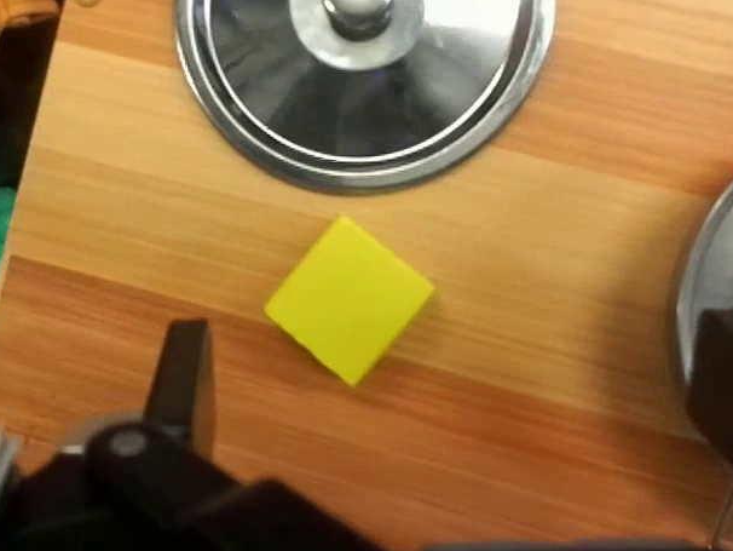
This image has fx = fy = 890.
> In this image, is the yellow block narrower than 10 millimeters?
Nope
> Measure the table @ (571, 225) to the lid @ (367, 12), straight line. No need to be exact.
84 millimeters
> What's the depth of the table in this frame? No need to be exact.
254 millimeters
> The yellow block — depth? No need to be exact.
236 millimeters
